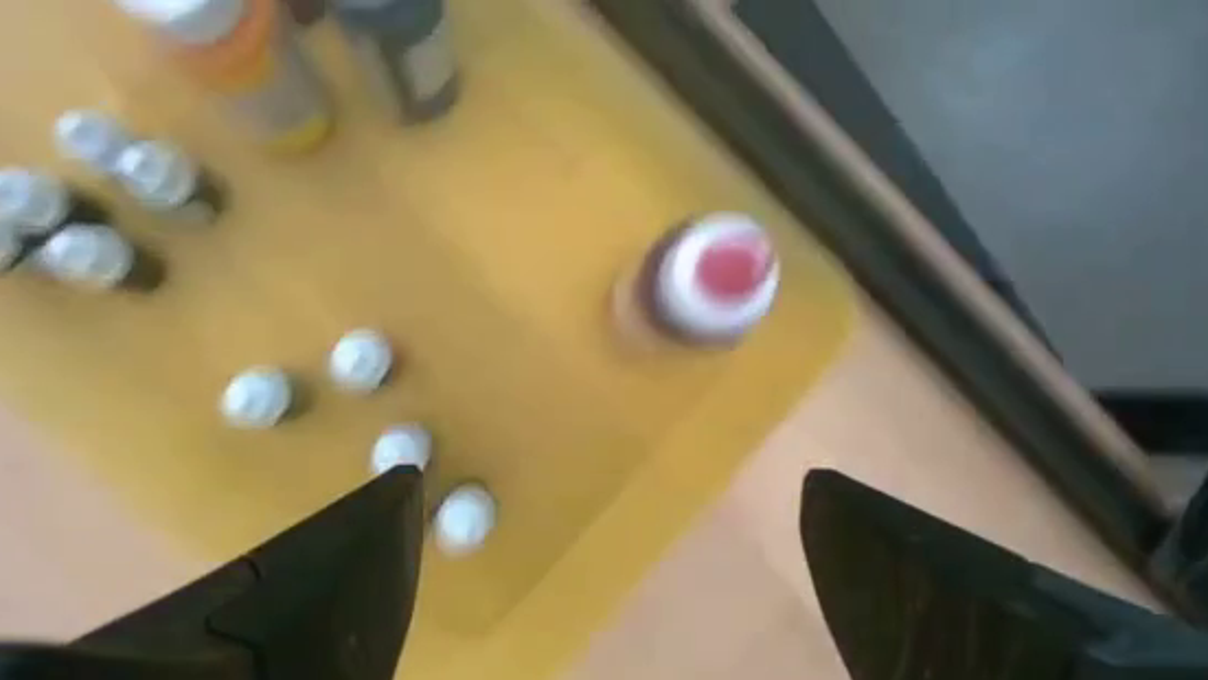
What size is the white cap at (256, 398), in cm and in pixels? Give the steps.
True span ≈ 2.1 cm
Edges: (222, 398), (290, 398)
Apparent span = 290 - 222 = 68 px
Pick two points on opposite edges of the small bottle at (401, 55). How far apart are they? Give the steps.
True span ≈ 2.8 cm
Edges: (361, 64), (451, 46)
Apparent span = √((451 - 361)² + (64 - 46)²) = 92 px
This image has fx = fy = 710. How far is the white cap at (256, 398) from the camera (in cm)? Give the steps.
Distance from the camera = focal length × true span / apparent span = 710 × 2.1 / 68 = 21.9 cm
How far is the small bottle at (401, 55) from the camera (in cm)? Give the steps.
Distance from the camera = focal length × true span / apparent span = 710 × 2.8 / 92 = 21.6 cm
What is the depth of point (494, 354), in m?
0.27
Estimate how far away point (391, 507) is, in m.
0.09
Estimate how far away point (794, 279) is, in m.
0.27
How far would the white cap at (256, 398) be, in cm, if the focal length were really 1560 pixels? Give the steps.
Distance from the camera = focal length × true span / apparent span = 1560 × 2.1 / 68 = 48.2 cm
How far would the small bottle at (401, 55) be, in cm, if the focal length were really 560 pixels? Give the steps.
Distance from the camera = focal length × true span / apparent span = 560 × 2.8 / 92 = 17.0 cm
